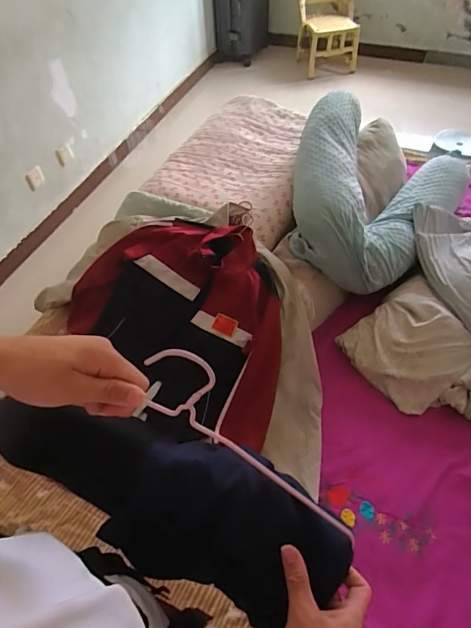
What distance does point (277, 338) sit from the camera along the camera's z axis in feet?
3.480

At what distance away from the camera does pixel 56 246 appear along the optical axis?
220.7 centimetres

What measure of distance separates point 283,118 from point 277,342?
1128 millimetres

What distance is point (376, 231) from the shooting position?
3.960ft

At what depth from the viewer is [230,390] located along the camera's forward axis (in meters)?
1.029

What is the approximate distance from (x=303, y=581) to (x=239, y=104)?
180.3 centimetres

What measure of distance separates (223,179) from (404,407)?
0.962 m

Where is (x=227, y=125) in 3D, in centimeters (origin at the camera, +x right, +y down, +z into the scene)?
(-3.5, -79.1, 173.8)

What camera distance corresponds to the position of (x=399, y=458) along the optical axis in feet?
3.272

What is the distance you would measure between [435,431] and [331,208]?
2.153ft

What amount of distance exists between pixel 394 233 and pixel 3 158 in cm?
174.8

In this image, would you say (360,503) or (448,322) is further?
(448,322)

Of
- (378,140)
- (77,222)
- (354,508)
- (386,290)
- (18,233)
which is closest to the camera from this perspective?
(354,508)

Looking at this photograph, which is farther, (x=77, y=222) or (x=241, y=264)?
(x=77, y=222)

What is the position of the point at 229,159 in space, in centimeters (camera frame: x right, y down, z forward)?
(-2.3, -58.2, 155.6)

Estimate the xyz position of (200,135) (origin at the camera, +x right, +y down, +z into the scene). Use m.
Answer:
(-0.147, -0.746, 1.732)

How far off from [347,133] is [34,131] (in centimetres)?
157.6

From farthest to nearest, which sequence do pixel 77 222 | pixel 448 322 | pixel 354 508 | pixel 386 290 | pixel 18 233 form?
pixel 77 222 → pixel 18 233 → pixel 386 290 → pixel 448 322 → pixel 354 508

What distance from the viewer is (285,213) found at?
1363mm

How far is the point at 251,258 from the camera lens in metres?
1.141

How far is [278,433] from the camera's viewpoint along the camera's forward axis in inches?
42.48

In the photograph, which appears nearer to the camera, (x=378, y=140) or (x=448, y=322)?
(x=448, y=322)

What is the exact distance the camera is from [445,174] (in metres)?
1.418
